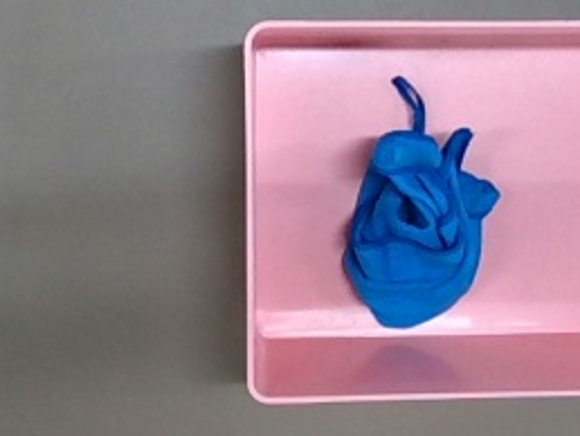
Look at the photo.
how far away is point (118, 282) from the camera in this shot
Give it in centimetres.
64.1 cm
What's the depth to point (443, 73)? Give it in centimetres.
63.5 cm
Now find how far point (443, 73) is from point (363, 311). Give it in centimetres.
18.7 cm
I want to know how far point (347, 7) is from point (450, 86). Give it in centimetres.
9.5 cm
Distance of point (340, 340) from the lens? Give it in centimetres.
66.0 cm
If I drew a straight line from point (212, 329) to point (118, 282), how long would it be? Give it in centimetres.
7.9 cm
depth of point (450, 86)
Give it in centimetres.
63.8 cm
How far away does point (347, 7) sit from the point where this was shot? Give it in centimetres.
61.8 cm
